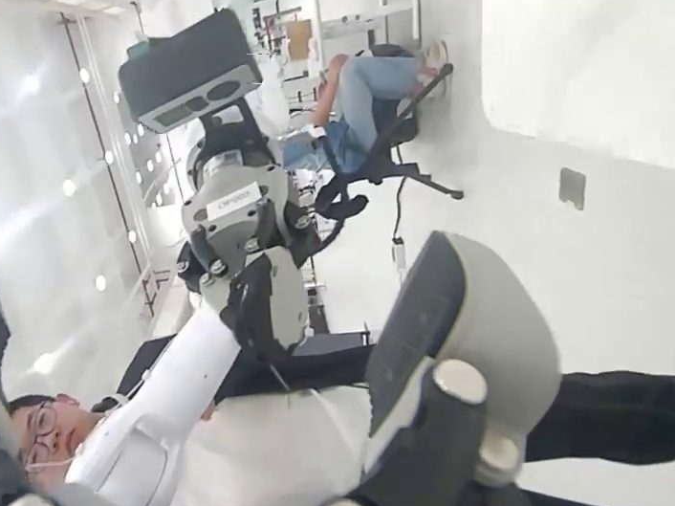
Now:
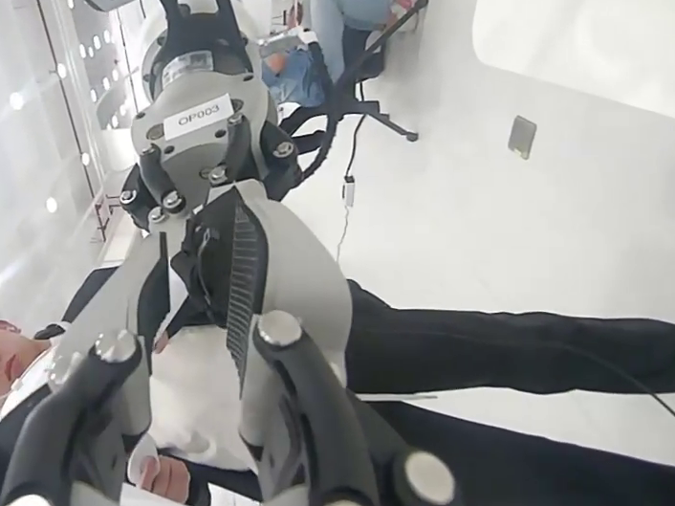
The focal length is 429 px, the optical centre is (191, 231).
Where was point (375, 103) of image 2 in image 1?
[413, 165]
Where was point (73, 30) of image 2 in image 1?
[119, 121]
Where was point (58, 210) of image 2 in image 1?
[107, 288]
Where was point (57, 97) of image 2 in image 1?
[105, 181]
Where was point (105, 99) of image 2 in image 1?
[149, 180]
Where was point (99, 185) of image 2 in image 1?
[146, 260]
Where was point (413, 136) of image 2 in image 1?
[458, 194]
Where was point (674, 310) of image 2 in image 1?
out of view
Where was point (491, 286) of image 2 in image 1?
[571, 348]
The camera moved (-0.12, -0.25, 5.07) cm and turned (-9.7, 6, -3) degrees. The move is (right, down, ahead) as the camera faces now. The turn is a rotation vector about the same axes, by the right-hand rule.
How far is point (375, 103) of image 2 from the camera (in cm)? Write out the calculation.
Match in image 1: (413, 165)
Lens distortion: small
Without the rotation = (413, 165) rotated by (9.7, -6, 3) degrees = (371, 104)
Parallax in x = 371 - 375 = -4 px, too small to triangulate
Estimated depth ≈ 256.2 cm
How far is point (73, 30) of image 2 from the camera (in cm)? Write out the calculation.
Match in image 1: (119, 121)
Lens distortion: small
Without the rotation = (119, 121) rotated by (9.7, -6, 3) degrees = (74, 30)
Parallax in x = 74 - 73 = 1 px, too small to triangulate
Estimated depth ≈ 705.9 cm
